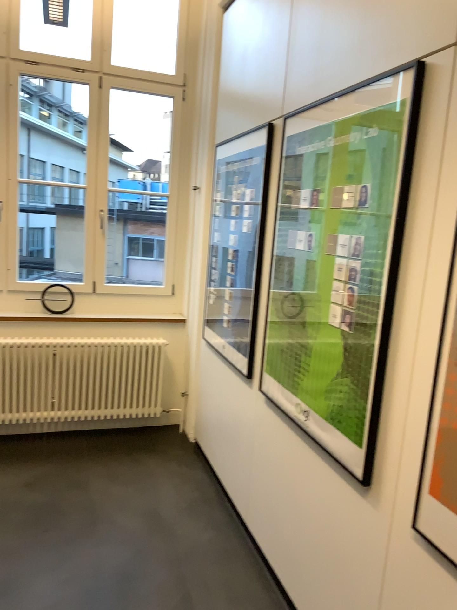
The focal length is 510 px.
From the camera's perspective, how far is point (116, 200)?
3873 millimetres

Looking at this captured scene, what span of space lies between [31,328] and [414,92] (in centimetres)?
299

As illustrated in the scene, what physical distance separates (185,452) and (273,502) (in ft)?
4.26

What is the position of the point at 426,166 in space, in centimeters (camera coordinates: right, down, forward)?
(56, -37, 143)

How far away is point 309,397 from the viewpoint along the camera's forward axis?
2014 mm

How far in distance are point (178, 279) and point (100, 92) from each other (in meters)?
1.47

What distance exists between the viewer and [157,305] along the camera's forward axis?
400 centimetres

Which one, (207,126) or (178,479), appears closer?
(178,479)

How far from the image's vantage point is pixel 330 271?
1.88m

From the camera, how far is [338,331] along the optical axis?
5.98 ft

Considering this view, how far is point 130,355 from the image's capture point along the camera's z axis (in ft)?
12.4

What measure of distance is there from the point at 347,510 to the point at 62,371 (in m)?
2.48

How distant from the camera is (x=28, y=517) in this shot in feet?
8.79

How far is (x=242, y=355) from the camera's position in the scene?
111 inches

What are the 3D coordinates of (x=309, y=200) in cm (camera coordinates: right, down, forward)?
(34, -40, 208)

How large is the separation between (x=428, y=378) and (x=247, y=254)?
4.95ft

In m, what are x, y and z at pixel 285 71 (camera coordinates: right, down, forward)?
(0.27, -1.06, 2.37)

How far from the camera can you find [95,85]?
364cm

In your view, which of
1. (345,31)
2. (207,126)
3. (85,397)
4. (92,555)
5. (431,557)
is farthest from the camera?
(85,397)

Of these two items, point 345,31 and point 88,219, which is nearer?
point 345,31

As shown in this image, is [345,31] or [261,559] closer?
[345,31]

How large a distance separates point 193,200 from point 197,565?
2.41 metres

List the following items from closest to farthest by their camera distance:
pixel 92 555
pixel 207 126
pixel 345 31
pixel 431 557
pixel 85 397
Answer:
pixel 431 557
pixel 345 31
pixel 92 555
pixel 207 126
pixel 85 397
